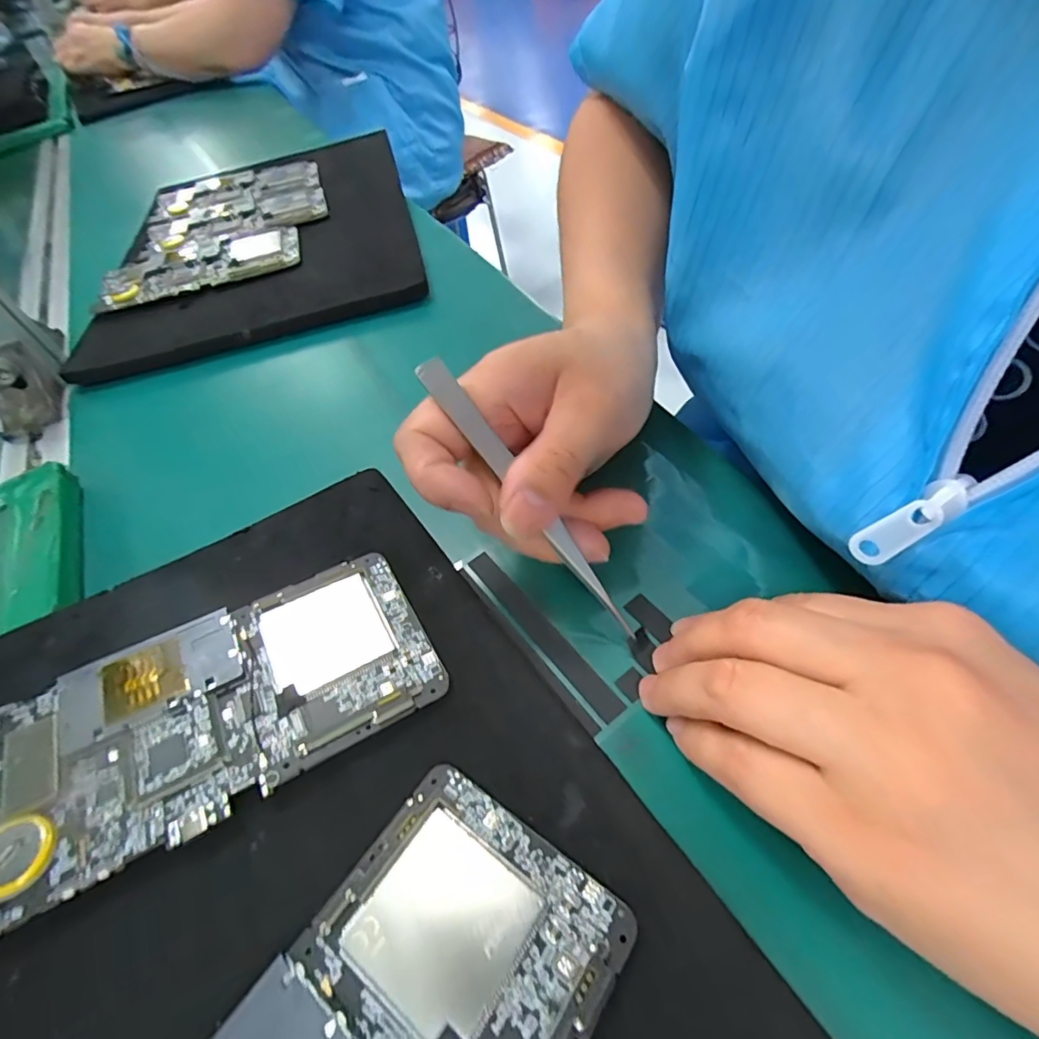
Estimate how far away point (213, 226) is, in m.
0.466
